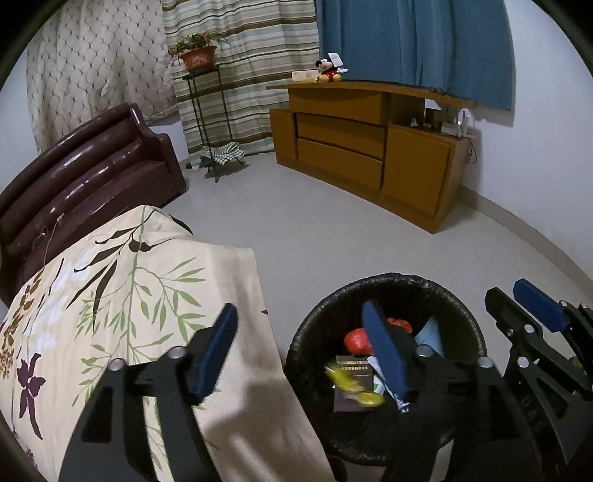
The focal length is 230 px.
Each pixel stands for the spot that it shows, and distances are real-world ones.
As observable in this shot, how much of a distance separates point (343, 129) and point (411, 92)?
1.567ft

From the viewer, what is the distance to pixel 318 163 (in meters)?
1.437

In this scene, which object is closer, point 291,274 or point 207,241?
point 291,274

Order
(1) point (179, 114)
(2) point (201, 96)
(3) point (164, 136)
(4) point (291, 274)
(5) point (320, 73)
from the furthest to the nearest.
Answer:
(1) point (179, 114), (2) point (201, 96), (3) point (164, 136), (5) point (320, 73), (4) point (291, 274)

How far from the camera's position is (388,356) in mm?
78

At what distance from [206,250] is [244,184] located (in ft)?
5.075

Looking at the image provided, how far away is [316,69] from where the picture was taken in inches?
45.91

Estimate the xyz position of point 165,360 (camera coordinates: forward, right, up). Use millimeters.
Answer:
(65, -49, -41)

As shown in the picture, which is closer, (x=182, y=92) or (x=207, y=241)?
(x=207, y=241)

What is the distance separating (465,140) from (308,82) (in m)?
0.936

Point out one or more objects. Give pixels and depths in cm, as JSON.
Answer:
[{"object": "draped cloth", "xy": [122, 297], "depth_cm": 17.7}, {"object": "bin", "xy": [308, 356], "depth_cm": 26.2}, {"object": "yellow wrapper", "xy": [352, 386], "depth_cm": 26.8}]

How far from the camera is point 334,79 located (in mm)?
1038

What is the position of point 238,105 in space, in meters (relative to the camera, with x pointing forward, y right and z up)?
(1.684, -0.545, 1.278)

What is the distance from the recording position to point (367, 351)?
293mm

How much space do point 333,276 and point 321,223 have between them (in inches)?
14.12

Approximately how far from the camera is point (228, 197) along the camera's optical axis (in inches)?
60.20

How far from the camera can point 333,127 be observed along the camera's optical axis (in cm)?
116.0

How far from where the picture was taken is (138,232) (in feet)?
0.966
